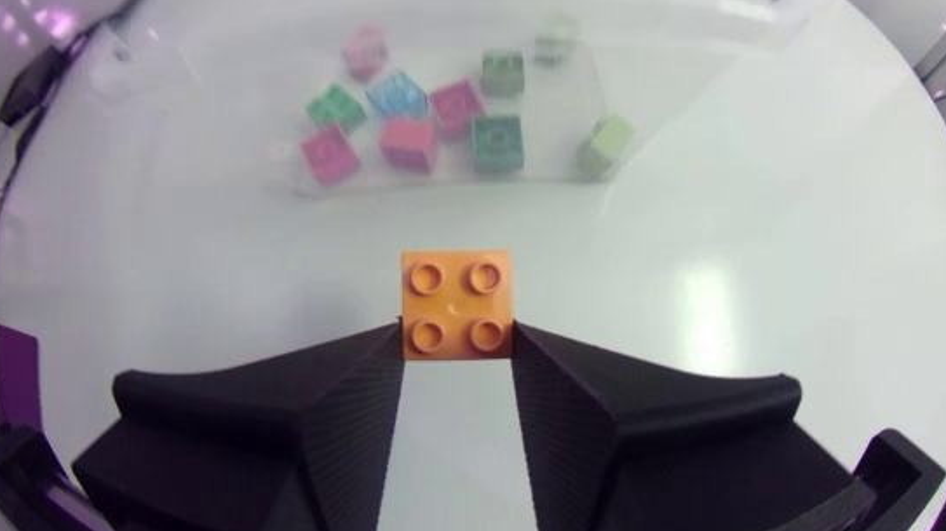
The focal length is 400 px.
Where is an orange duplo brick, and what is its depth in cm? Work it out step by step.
Position in the image: (455, 305)
Edge pixels: (401, 304), (511, 304)
Size in the image = 511 - 401 = 110 px
Physical size ~ 2.9 cm
Distance = focal length * physical size / size in the image = 400 * 2.9 / 110 = 10.5 cm
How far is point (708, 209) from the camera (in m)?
0.24
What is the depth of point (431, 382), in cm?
22.1
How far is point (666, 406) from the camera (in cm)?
4.1
